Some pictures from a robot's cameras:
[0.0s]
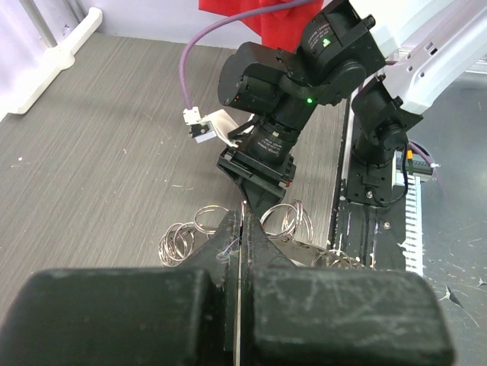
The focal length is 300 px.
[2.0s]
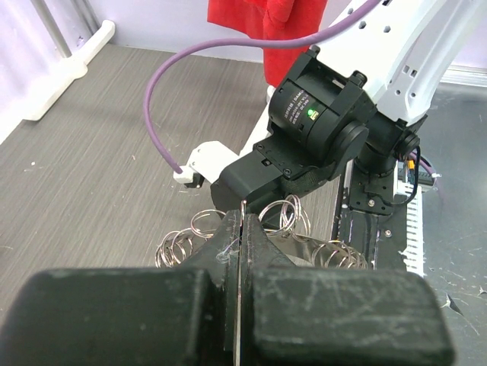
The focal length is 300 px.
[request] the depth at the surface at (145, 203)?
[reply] 53.0 cm
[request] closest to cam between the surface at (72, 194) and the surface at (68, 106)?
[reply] the surface at (72, 194)
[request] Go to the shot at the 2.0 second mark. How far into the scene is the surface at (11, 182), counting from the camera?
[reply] 57.6 cm
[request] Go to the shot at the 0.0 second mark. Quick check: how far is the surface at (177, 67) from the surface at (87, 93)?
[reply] 20.6 cm
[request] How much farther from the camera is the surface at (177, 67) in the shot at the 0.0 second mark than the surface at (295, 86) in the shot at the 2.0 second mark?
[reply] 42.4 cm
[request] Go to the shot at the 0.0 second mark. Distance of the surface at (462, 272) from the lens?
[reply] 41.9 cm
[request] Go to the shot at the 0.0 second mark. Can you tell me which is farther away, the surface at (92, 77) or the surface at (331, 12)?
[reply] the surface at (92, 77)
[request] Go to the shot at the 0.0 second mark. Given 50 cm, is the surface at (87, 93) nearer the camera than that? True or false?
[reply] false
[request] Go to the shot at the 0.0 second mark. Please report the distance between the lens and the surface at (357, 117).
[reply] 44.1 cm
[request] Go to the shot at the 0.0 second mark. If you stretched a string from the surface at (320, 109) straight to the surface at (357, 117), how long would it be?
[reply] 15.8 cm
